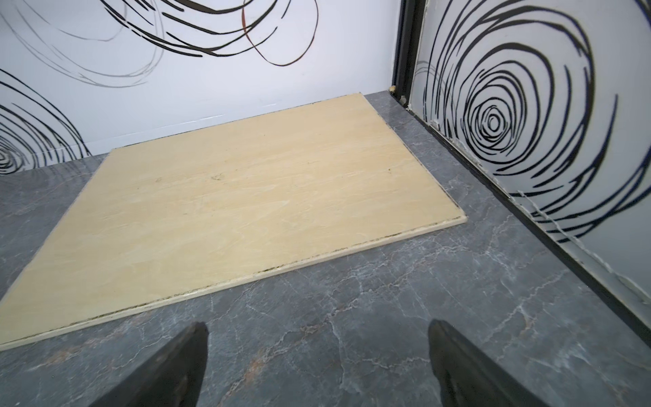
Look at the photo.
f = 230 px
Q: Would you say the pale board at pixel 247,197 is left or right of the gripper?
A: Left
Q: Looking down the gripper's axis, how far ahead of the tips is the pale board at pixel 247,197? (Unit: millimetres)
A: 183 mm
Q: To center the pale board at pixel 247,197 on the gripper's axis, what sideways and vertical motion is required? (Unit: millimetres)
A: 88 mm left, 28 mm down
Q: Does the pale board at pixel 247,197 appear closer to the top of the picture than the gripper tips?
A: Yes
